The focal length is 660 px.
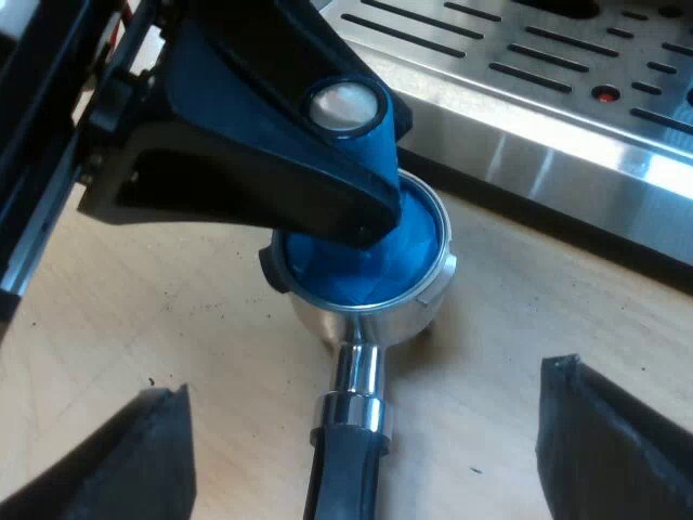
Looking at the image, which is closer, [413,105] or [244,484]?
[244,484]

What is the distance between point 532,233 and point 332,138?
0.506 ft

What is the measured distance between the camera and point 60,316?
0.292 metres

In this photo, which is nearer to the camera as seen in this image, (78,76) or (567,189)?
(78,76)

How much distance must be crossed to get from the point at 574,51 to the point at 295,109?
168 mm

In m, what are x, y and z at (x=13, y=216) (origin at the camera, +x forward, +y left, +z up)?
(0.126, 0.065, 0.011)

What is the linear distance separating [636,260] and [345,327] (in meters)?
0.125

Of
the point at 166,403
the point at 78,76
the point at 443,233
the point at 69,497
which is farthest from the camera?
the point at 443,233

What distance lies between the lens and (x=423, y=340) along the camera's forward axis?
268mm

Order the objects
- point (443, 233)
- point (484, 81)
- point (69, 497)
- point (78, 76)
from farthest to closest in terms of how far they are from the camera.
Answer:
point (484, 81) → point (443, 233) → point (78, 76) → point (69, 497)

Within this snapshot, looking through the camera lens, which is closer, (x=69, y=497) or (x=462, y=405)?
(x=69, y=497)

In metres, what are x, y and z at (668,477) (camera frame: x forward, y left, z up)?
(0.075, -0.035, -0.023)

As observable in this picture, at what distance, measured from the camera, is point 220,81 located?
14.8 cm

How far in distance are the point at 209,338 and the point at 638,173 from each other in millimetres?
179

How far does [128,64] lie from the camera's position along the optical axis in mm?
156

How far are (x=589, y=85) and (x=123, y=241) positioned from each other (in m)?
0.219

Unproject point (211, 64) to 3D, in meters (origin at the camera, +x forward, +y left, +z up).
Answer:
(0.149, 0.032, 0.046)

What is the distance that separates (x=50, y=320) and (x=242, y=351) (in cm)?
8.9

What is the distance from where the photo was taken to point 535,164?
0.259 metres

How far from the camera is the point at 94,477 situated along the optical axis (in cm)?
7.9

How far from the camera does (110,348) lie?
27.9 centimetres

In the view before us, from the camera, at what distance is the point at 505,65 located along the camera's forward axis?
0.923 feet

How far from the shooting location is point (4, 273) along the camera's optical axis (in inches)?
4.76
